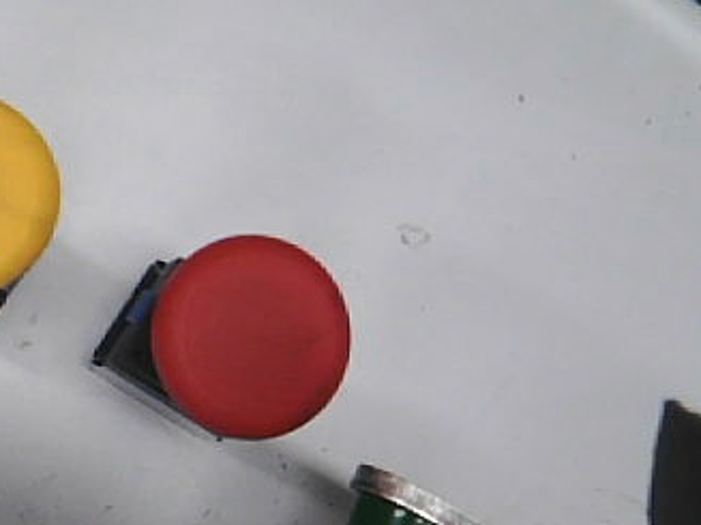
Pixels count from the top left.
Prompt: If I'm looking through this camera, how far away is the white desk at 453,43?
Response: 30.7 cm

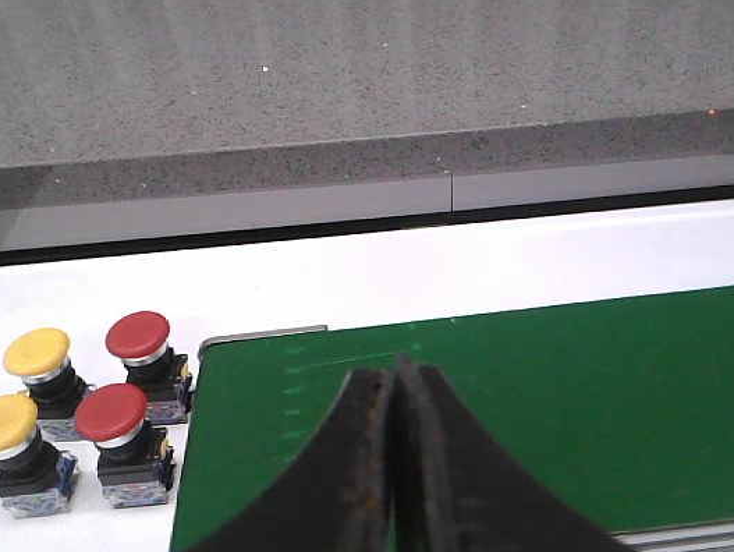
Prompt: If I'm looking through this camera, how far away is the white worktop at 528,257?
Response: 56.8 cm

